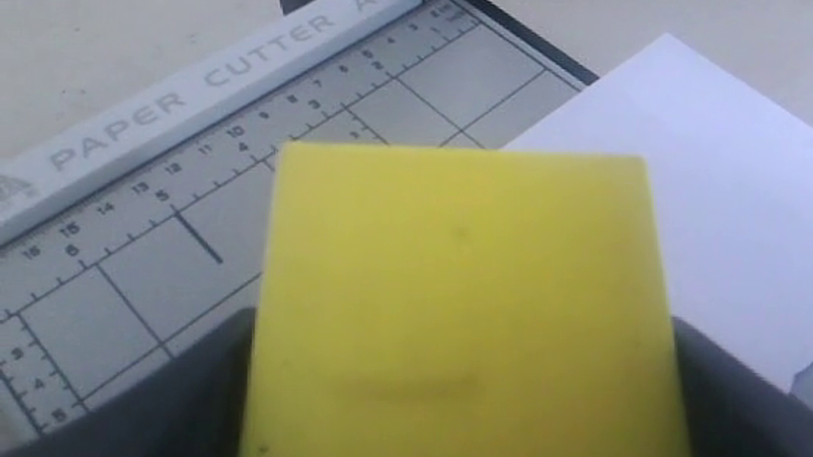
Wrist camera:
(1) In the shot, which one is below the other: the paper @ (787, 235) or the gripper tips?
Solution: The gripper tips.
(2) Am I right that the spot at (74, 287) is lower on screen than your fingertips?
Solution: No.
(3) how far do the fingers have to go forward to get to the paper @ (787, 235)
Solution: About 0.077 m.
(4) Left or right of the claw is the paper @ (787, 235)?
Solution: Right.
